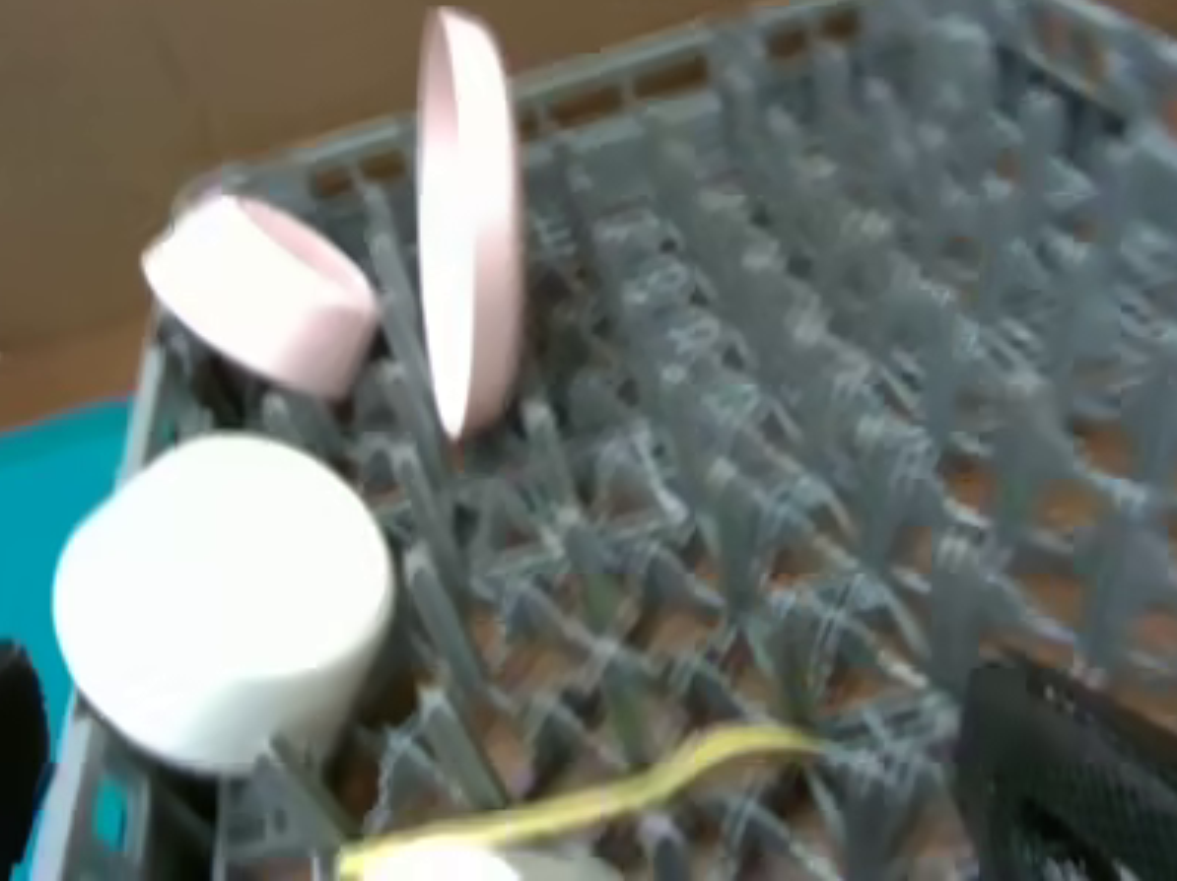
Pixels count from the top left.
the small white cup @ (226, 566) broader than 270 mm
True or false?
False.
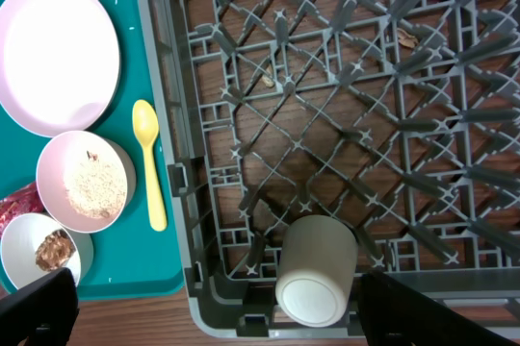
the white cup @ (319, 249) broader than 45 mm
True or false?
True.
